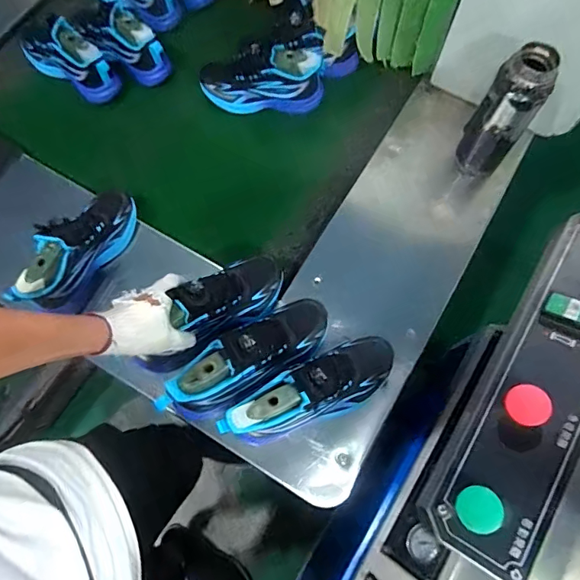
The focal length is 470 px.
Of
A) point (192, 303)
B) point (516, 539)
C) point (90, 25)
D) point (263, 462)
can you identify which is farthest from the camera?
point (90, 25)

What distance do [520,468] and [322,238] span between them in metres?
0.490

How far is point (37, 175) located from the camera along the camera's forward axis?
85.9 centimetres

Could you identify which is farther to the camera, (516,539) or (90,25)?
(90,25)

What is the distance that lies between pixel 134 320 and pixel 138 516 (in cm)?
73.7

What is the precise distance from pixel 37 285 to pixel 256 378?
1.136ft

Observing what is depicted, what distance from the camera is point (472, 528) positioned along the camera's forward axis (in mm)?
430

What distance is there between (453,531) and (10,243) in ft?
2.713

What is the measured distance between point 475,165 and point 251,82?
1.449 ft

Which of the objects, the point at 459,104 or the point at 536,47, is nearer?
the point at 536,47

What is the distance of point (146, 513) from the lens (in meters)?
1.118

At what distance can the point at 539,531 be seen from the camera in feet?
1.391

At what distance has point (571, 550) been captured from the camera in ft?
1.372

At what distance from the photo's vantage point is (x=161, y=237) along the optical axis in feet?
2.739

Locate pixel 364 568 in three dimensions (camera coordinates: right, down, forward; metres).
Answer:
(0.116, 0.434, 0.727)

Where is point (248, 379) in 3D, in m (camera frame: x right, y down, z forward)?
(-0.060, 0.128, 0.669)

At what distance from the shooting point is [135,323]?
23.49 inches

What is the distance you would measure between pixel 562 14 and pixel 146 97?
2.477 feet

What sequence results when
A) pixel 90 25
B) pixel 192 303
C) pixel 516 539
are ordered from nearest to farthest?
pixel 516 539 → pixel 192 303 → pixel 90 25

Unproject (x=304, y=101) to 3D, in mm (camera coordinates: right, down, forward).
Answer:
(27, -366, 910)

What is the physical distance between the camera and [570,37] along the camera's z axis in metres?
0.707

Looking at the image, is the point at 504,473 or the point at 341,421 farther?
the point at 341,421

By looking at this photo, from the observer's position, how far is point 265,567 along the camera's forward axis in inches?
50.32
